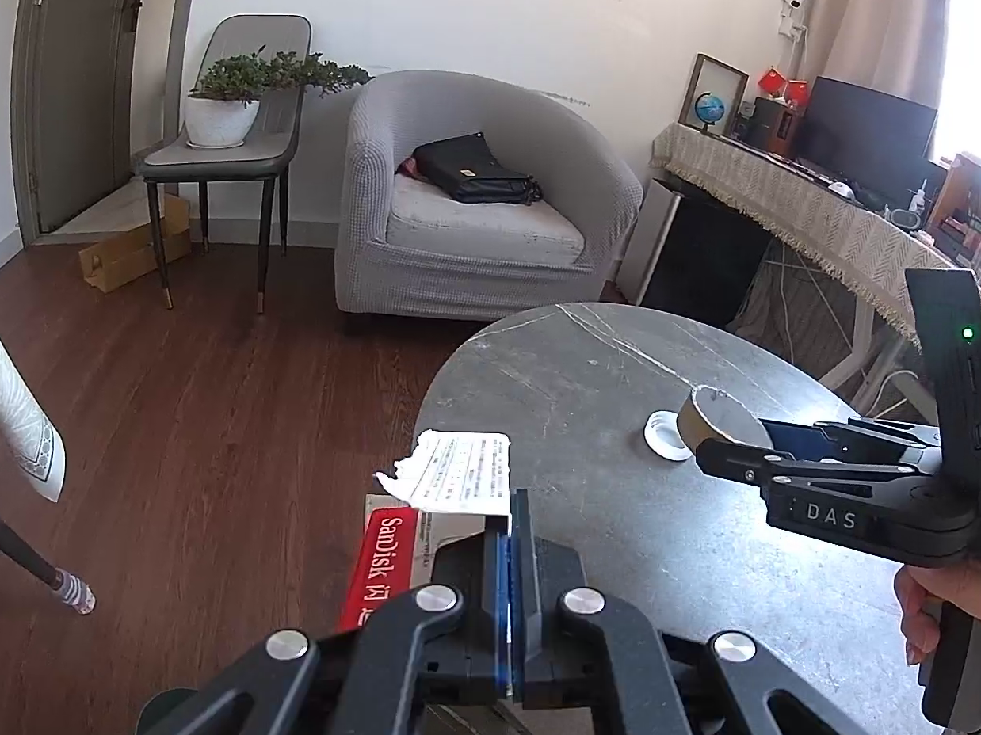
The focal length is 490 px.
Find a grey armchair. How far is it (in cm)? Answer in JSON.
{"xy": [480, 203], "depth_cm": 119.1}
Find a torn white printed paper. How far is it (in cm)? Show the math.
Location: (460, 473)
Edges: (396, 470), (508, 475)
Span in pixels = sqrt((508 - 396)^2 + (475 - 470)^2) = 112 px
Real span ≈ 2.8 cm
Depth = focal length * real span / span in pixels = 490 * 2.8 / 112 = 12.2 cm
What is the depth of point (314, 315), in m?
1.281
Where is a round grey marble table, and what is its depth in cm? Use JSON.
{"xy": [591, 370], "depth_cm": 38.5}
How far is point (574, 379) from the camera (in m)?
0.367
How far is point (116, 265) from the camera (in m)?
1.137
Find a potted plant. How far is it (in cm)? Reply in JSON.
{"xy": [234, 108], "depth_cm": 97.5}
